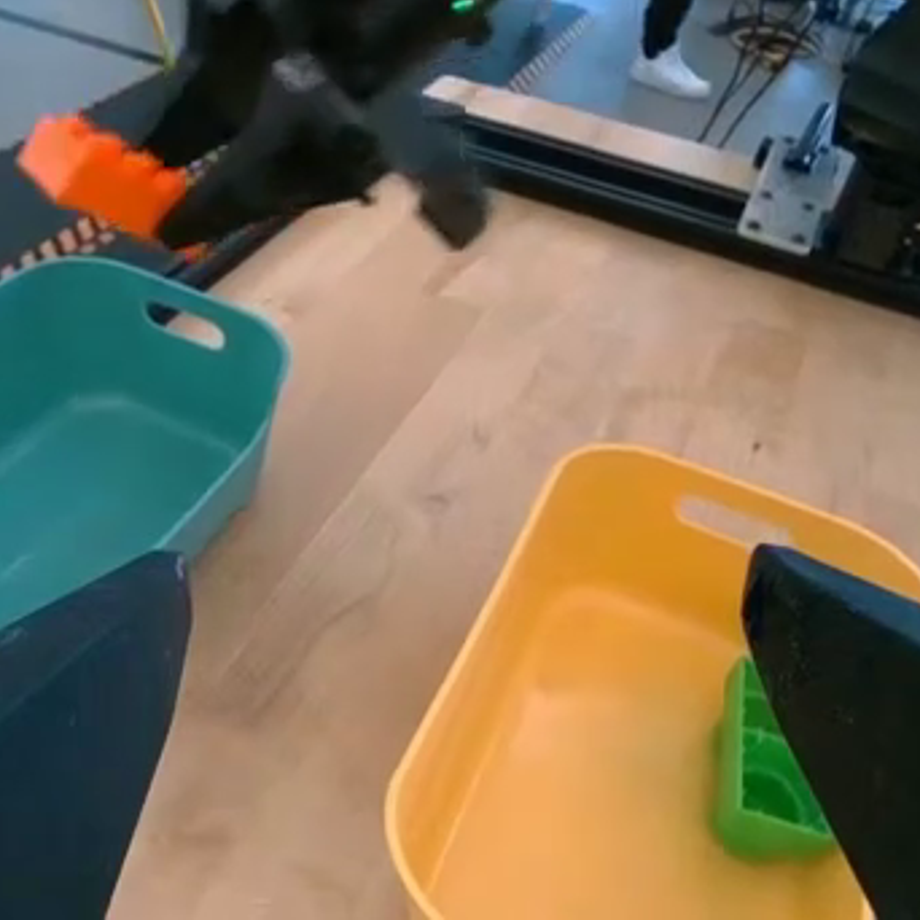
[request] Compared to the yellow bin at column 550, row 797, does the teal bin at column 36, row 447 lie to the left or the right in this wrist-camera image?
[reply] Left.
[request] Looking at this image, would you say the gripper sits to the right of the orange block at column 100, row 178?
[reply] Yep.
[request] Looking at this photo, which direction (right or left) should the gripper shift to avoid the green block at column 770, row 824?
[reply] Left.
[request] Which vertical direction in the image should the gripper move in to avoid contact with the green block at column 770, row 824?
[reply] Up.
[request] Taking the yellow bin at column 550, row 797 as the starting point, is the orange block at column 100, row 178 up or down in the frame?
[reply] Up.
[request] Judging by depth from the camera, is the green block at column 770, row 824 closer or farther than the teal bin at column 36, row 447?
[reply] Closer.
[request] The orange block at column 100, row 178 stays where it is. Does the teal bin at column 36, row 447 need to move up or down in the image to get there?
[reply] Up.
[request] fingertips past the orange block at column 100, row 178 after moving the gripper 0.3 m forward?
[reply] Yep.
